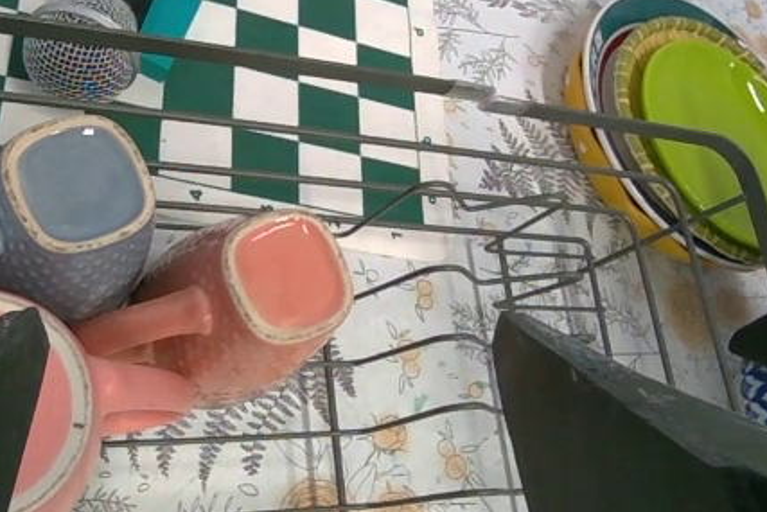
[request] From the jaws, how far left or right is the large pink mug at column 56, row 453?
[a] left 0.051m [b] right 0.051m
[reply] [a]
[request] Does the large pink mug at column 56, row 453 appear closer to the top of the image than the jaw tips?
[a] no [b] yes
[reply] [a]
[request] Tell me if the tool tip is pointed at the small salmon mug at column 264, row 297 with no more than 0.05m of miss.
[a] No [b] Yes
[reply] [a]
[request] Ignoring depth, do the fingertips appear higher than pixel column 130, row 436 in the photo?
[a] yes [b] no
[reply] [a]
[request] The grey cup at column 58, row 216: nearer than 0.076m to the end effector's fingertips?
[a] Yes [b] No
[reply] [b]
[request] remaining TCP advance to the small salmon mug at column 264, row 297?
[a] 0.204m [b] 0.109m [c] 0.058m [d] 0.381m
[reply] [c]
